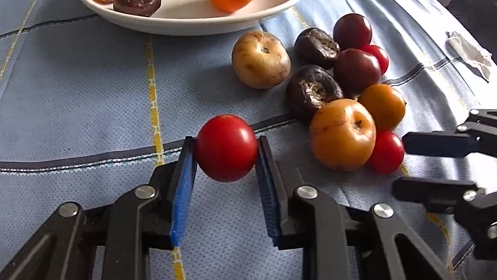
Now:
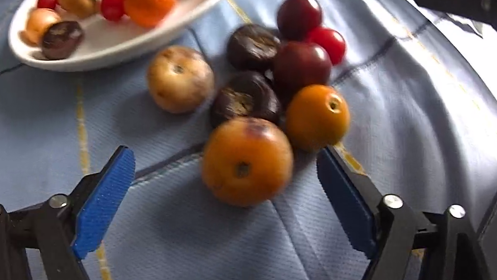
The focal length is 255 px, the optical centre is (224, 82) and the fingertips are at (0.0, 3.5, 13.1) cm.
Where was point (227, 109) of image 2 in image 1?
[307, 91]
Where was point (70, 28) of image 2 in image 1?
out of view
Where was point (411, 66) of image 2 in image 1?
[433, 90]
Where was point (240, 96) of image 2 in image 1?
[313, 84]
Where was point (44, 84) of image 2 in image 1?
[106, 41]
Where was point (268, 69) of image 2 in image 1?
[331, 68]
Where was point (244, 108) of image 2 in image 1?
[319, 93]
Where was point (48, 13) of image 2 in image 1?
out of view
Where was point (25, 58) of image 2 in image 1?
[100, 8]
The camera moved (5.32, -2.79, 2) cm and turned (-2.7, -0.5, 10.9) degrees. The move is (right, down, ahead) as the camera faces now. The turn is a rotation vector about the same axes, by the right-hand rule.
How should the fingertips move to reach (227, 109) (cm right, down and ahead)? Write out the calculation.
In image 1: (307, 91)
Lens distortion: small
With the camera's turn undone = (307, 91) rotated by (2.7, 0.5, -10.9) degrees = (309, 63)
Disparity in x = 309 − 227 = 82 px
Pixels from centre = 309 − 224 = 85 px
Depth = (focal length × move right − pixels from centre × move ahead) ÷ disparity = (255 × 5.32 − 85 × 2) ÷ 82 = (1356.6 − 170) ÷ 82 = 1186.6 ÷ 82 = 14.5 cm
Right of the camera = (x − centre x) × depth ÷ focal length = (227 − 224) × 14.5 ÷ 255 = 0.2 cm
Down from the camera = (y − centre y) × depth ÷ focal length = (109 − 82) × 14.5 ÷ 255 = 1.5 cm
Offset = (right, down, depth) − fingertips = (0.2, 1.5, 14.5) − (0.0, 3.5, 13.1) = (0.2, -2.0, 1.4) cm
If I closed now, would that point be between the fingertips? no
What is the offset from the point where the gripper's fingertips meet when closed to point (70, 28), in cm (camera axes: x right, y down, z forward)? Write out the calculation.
In image 1: out of view, so can't triangulate
Depth ≈ 19.0 cm
Right of the camera ≈ -13.5 cm
Down from the camera ≈ -4.7 cm
Offset = (right, down, depth) − fingertips = (-13.5, -4.7, 19.0) − (0.0, 3.5, 13.1) = (-13.5, -8.2, 5.9) cm
If I closed now, would that point be between the fingertips? no
